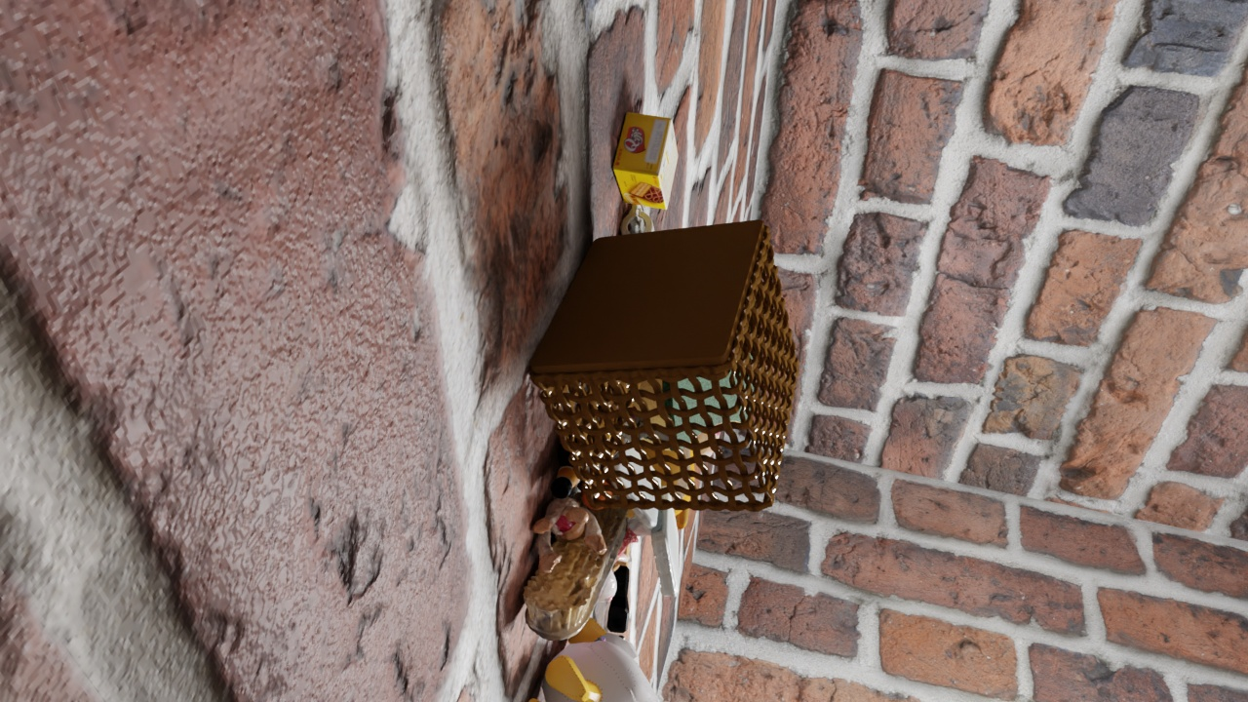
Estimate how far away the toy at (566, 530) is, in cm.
109.2
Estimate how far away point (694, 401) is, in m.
1.291
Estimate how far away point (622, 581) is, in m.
1.442
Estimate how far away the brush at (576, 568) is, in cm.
115.2
